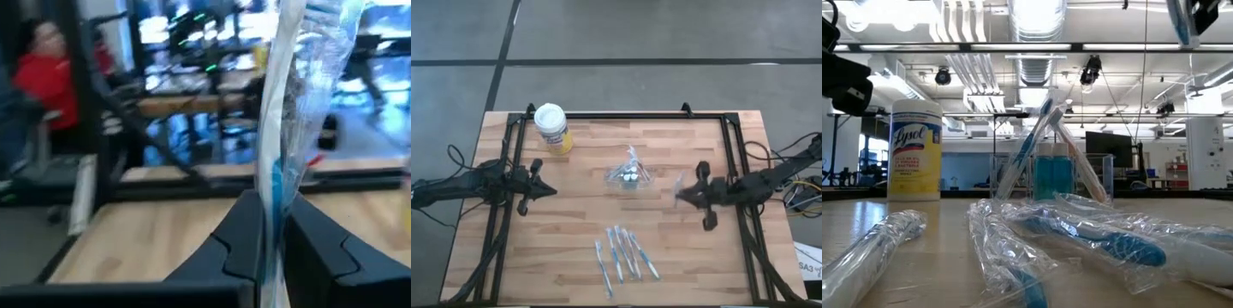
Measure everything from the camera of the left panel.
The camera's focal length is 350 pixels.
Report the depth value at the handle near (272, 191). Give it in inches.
3.8 in

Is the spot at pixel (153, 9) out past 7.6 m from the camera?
No

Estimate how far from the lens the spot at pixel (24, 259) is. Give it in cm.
59.1 cm

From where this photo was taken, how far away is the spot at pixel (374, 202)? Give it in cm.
64.6 cm

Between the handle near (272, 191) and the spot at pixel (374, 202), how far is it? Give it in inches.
24.9 in

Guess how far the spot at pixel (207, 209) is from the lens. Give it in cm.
68.2 cm

